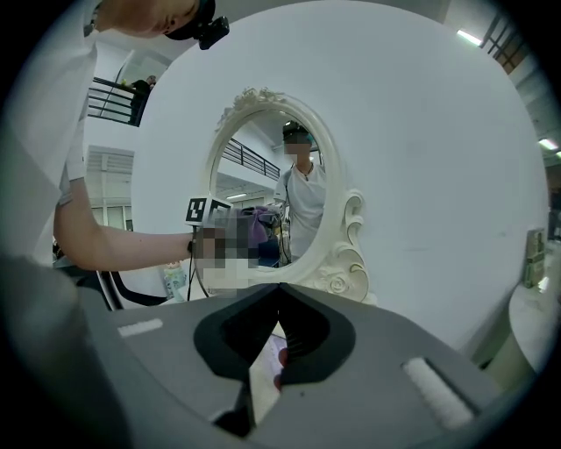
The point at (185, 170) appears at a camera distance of 0.54m.
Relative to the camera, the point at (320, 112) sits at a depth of 0.30m.
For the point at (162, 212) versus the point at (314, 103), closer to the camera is the point at (314, 103).
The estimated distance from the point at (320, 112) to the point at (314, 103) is 0.04m.
